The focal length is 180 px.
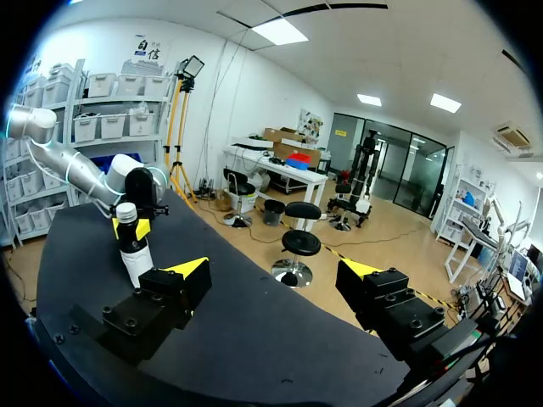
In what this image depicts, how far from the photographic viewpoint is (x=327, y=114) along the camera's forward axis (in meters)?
4.72

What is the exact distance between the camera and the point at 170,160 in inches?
78.98

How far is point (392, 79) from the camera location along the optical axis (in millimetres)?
2043

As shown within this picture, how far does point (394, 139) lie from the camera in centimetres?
409.1

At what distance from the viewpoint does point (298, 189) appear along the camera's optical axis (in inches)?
145.59

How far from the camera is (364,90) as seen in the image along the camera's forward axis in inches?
118.09

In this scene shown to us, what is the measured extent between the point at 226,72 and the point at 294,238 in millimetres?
2545

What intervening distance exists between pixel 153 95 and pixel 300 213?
1.89 m

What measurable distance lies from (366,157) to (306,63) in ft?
6.71

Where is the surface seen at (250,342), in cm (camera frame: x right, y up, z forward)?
(-5.0, -27.4, 27.1)

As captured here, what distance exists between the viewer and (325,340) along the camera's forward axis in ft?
0.95

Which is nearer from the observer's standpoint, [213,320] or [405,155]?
[213,320]

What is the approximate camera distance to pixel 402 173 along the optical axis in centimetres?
412.3

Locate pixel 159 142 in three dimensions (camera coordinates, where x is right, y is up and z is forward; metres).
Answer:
(-1.401, 0.732, 1.732)

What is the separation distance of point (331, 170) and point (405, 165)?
2.38 metres

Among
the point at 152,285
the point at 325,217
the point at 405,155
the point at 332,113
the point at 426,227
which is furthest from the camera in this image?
the point at 332,113

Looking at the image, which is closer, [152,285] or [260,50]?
[152,285]

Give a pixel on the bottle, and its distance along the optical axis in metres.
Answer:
(134, 254), 0.237 metres
